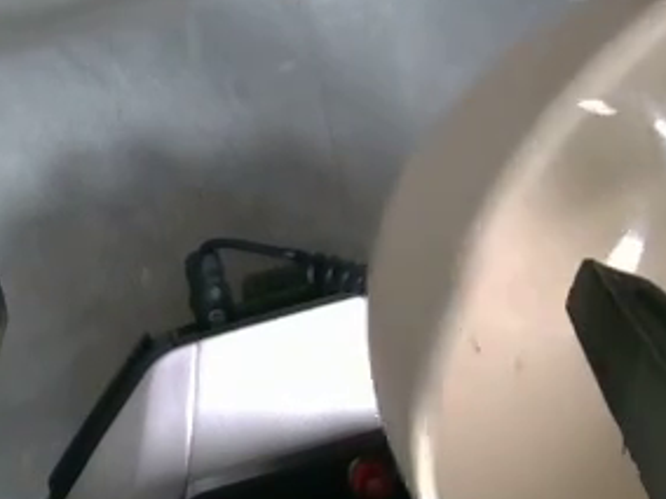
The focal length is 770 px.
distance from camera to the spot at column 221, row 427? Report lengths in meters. 0.466 meters, roughly.
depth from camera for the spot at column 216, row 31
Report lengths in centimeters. Estimated at 66.4 centimeters.
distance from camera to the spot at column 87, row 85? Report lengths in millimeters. I'd estimate 643 millimeters.
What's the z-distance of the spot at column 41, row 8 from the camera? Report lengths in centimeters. Around 42.4 centimeters.
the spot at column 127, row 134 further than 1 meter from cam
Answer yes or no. No
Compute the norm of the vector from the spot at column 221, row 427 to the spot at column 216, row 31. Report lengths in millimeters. Straight line: 357 millimeters.
